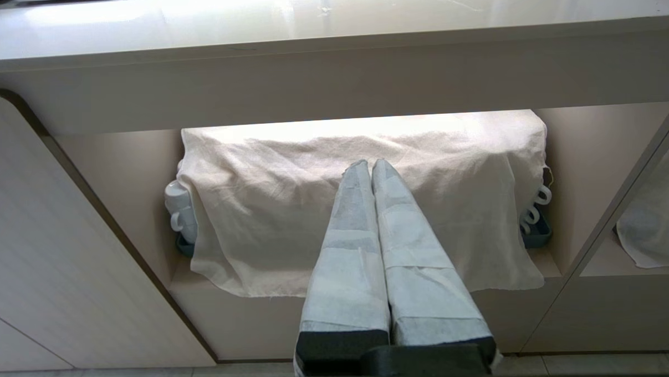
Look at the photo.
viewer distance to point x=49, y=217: 58 cm
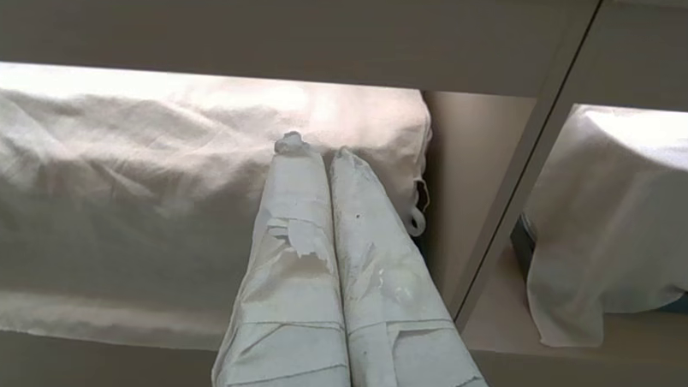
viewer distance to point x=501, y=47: 45 cm
